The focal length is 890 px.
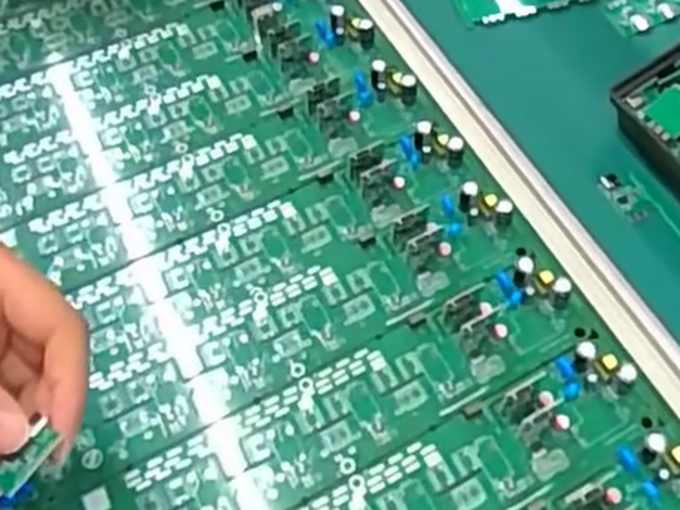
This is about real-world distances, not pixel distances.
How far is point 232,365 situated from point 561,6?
11.26 inches

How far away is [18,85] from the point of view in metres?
0.52

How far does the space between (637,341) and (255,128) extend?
230 mm

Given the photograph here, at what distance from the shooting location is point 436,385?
1.380 ft

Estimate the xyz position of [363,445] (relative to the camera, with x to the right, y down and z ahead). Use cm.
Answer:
(1.1, 8.2, 41.0)

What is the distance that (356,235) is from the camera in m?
0.46

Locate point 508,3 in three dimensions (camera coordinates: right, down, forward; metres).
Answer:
(0.103, -0.153, 0.523)

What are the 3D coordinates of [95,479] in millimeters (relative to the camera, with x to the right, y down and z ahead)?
(-103, 93, 407)

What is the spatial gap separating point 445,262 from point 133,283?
0.509ft

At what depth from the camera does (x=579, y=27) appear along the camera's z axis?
1.690 feet

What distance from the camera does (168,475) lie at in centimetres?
40.7

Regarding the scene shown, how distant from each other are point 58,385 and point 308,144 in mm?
212

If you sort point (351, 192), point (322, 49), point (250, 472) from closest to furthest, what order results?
point (250, 472) → point (351, 192) → point (322, 49)

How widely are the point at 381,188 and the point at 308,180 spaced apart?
0.129 ft

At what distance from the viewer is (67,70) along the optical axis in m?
0.52

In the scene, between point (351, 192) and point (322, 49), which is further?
point (322, 49)

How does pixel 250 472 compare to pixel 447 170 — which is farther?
pixel 447 170

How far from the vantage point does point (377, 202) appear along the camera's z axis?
1.548 ft

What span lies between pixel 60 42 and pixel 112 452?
25.6 centimetres

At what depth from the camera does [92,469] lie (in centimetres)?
40.9

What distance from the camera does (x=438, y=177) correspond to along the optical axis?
1.570 ft

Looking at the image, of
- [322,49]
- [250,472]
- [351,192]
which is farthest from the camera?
[322,49]
